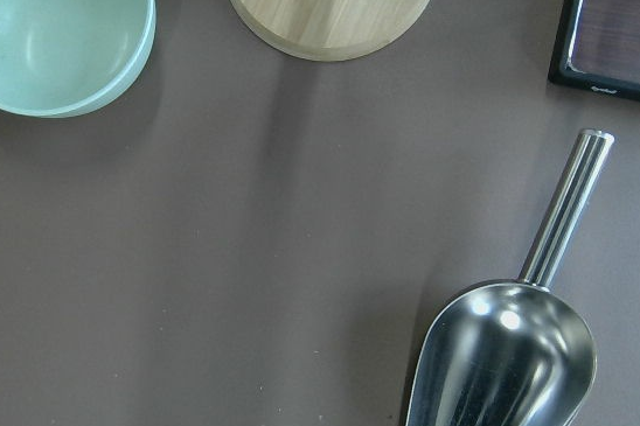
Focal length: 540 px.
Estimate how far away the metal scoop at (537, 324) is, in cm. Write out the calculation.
True span: about 7.7 cm
Opposite edges: (476, 286), (595, 360)
Span in pixels = sqrt((595 - 476)^2 + (360 - 286)^2) = 140 px
Depth = focal length * true span / span in pixels = 540 * 7.7 / 140 = 29.7 cm
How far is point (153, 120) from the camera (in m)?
0.372
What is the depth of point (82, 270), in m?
0.370
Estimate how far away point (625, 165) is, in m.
0.351
